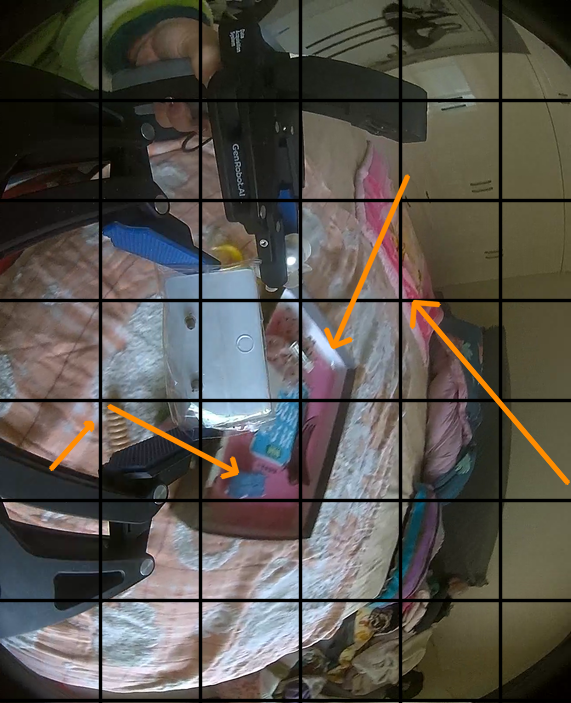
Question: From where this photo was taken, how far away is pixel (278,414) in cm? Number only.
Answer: 34.5

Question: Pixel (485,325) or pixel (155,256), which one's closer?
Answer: pixel (155,256)

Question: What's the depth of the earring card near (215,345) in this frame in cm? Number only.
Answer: 10.3

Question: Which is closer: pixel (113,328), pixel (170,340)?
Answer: pixel (170,340)

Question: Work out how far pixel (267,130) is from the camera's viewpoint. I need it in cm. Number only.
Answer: 9.6

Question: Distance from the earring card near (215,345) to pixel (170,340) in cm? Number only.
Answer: 1.8

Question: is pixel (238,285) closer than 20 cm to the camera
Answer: yes

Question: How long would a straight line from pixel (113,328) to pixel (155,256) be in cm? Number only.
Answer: 15.4

